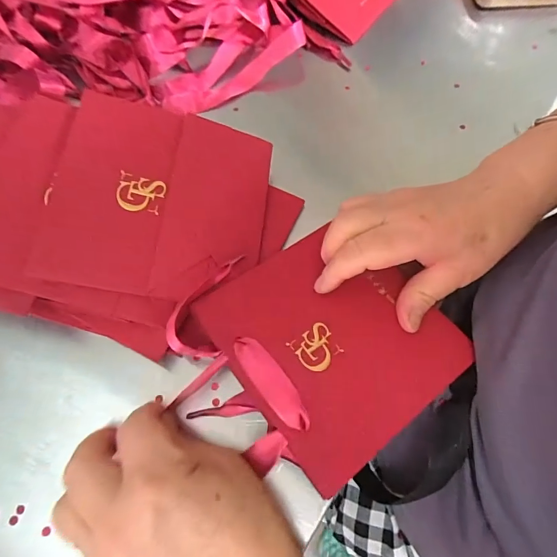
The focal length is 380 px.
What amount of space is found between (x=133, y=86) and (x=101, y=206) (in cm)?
16.6

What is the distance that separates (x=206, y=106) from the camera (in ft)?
1.16

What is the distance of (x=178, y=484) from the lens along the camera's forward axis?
0.561ft

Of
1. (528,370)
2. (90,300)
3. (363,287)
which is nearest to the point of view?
(528,370)

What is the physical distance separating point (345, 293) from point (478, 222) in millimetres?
95

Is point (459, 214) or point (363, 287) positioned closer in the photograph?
point (459, 214)

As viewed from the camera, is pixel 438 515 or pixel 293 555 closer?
pixel 293 555

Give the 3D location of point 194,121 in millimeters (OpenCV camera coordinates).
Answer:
(-63, -117, 283)

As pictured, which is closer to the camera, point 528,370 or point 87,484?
point 87,484

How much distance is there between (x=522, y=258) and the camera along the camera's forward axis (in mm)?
241

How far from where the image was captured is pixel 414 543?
32.6 centimetres

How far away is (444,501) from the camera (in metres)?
0.27

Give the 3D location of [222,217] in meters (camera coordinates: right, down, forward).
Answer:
(-0.041, -0.044, 0.279)

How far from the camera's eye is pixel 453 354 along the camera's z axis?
25.3 centimetres

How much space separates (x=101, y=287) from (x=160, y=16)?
1.002ft

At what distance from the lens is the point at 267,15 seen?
385 millimetres

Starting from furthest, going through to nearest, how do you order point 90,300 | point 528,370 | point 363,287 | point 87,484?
point 363,287
point 90,300
point 528,370
point 87,484

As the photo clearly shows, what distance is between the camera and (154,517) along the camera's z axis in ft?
0.54

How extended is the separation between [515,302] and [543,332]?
28 mm

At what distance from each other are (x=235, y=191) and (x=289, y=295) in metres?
0.09

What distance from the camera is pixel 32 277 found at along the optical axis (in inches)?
9.11

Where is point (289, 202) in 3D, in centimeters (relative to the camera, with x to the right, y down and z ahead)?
(0.9, -6.1, 30.2)

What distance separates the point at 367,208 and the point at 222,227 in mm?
103
